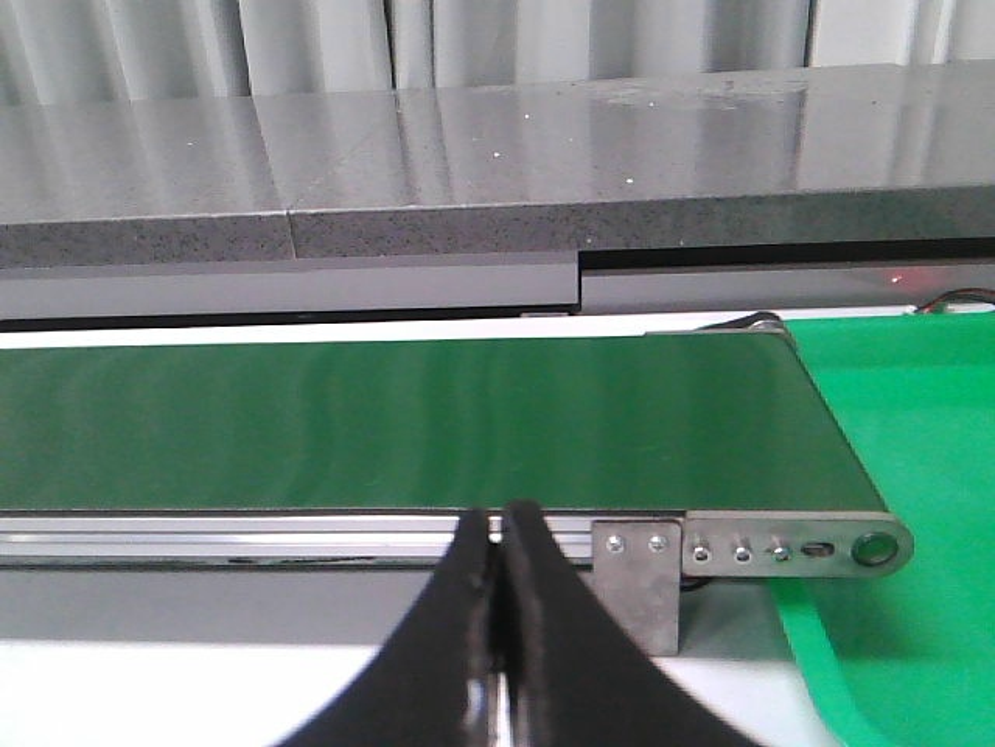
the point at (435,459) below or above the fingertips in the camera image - above
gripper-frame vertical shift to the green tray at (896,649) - 146 mm down
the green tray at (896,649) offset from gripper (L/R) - 156 mm to the right
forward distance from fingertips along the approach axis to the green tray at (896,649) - 150 mm
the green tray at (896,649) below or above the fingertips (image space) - below
